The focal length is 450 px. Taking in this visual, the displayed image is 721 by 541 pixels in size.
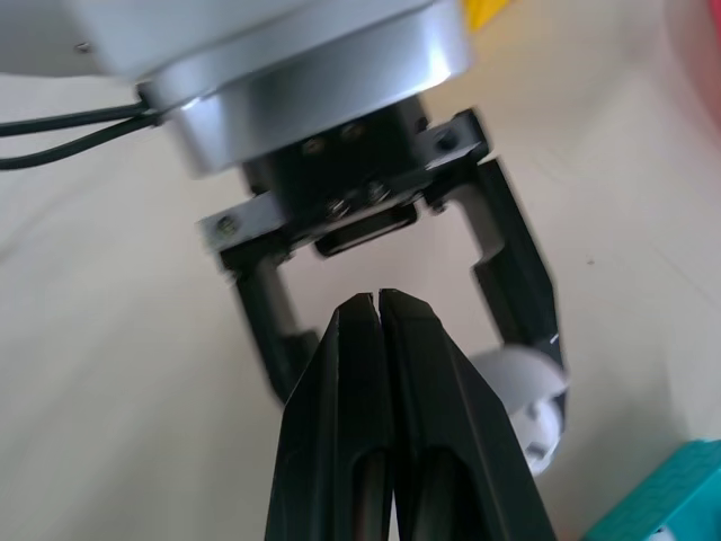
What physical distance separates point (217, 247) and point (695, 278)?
0.262 metres

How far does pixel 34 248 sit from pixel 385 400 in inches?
9.93

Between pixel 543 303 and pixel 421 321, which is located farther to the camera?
pixel 543 303

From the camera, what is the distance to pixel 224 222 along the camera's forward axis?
125 millimetres

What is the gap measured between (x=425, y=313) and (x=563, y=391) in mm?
61

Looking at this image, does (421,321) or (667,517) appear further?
(667,517)

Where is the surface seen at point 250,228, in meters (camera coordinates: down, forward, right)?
(-0.011, 0.123, -0.029)

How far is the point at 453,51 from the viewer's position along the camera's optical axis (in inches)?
3.25

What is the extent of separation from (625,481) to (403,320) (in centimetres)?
19.9

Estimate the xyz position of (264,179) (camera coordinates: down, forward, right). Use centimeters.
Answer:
(-2.2, 11.3, -2.3)

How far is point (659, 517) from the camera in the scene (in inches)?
6.97

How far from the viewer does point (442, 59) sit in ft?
0.268

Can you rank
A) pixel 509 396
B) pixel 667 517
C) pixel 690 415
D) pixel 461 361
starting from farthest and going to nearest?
pixel 690 415 > pixel 667 517 > pixel 509 396 > pixel 461 361

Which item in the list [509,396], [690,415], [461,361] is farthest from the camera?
[690,415]

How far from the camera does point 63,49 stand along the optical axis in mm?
103

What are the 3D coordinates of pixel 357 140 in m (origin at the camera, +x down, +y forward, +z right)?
(-0.030, 0.104, 0.000)

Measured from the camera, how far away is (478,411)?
2.48 inches

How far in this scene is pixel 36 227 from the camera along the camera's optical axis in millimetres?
242

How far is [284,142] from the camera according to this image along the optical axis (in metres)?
0.084

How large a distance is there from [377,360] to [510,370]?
0.190 feet

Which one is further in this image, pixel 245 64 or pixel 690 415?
pixel 690 415

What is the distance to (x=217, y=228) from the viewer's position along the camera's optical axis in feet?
0.412
